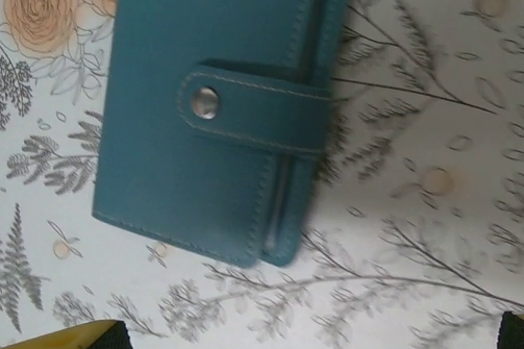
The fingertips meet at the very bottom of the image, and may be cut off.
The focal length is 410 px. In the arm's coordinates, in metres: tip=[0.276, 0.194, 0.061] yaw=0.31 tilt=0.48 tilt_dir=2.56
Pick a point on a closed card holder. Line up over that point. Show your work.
Closed card holder: pixel (215, 108)
Where the gripper would land: (357, 274)
Error right in the picture ≈ -0.041 m
Error up in the picture ≈ 0.056 m
Picture right, in the arm's axes = (cos(yaw), sin(yaw)) = (cos(0.31), sin(0.31)) = (0.952, 0.305)
Picture up, in the arm's axes = (-sin(yaw), cos(yaw)) = (-0.305, 0.952)
Move = error right × picture right + error up × picture up = -0.041 × (0.952, 0.305) + 0.056 × (-0.305, 0.952) = (-0.056, 0.041) m
Target = tip + move = (0.276, 0.194) + (-0.056, 0.041) = (0.220, 0.235) m
Distance to move = √((-0.056)² + 0.041²) = 0.069 m
Lined up before moving (within 0.02 m)? 0.069 ≥ 0.02, so no
